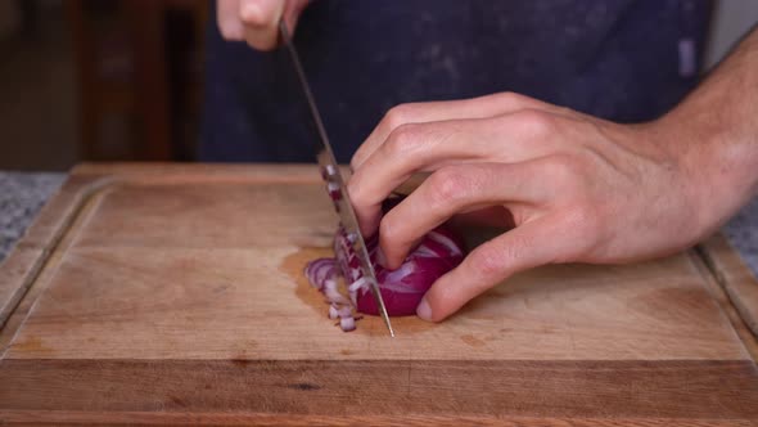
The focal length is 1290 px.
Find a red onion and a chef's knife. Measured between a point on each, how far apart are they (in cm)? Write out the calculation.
Red onion: at (389, 281), depth ≈ 58.5 cm
Chef's knife: at (335, 179), depth ≈ 60.5 cm
Offset across the image ≈ 5.3 cm
Depth offset = 60.5 − 58.5 = 2.0 cm
Total distance = √(offset across the image² + depth offset²) = √(5.3² + 2.0²) = 5.7 cm
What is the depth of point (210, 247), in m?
0.641
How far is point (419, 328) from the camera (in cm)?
57.9
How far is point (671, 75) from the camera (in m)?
0.743
